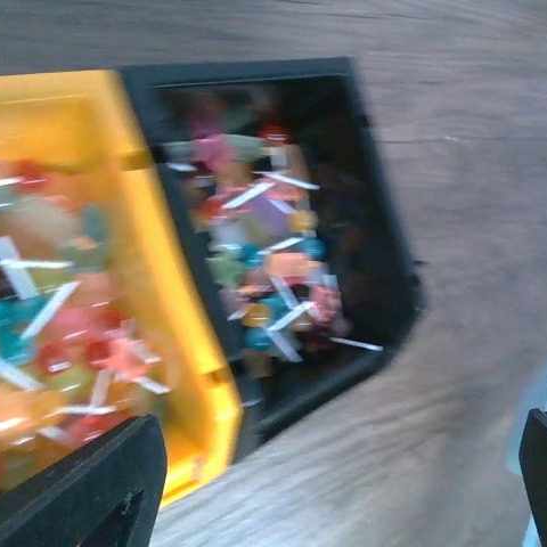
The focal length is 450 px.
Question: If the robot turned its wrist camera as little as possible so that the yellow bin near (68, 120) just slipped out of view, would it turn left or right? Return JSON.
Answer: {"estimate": "right"}

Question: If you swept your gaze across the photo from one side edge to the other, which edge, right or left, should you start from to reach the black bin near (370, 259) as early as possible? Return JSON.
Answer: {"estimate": "right"}

